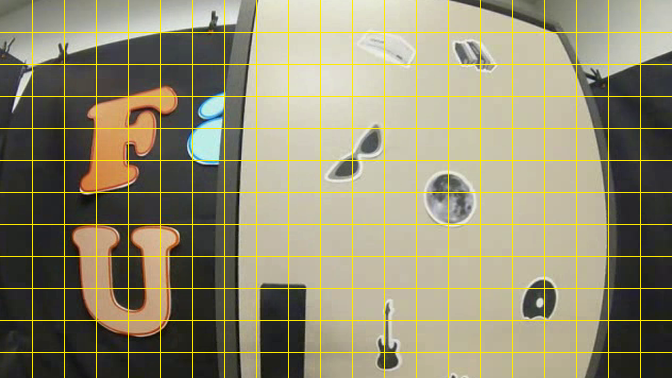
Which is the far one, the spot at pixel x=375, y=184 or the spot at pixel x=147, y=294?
spot at pixel x=147, y=294
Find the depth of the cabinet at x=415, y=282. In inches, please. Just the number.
9.7
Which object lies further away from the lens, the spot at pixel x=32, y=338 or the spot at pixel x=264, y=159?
spot at pixel x=32, y=338
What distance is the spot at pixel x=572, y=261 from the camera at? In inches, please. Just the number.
10.4
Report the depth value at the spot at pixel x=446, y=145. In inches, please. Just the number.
10.7
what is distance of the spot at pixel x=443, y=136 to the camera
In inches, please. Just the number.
10.8
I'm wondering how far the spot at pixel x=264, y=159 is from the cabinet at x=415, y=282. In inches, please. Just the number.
6.0
